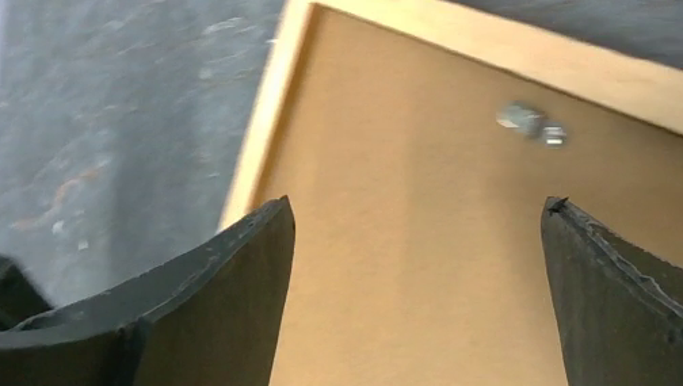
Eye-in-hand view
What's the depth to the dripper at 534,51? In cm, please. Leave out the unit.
not in view

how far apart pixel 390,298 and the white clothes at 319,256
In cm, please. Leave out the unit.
not in this picture

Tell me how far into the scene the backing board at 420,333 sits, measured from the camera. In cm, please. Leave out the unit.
20.6

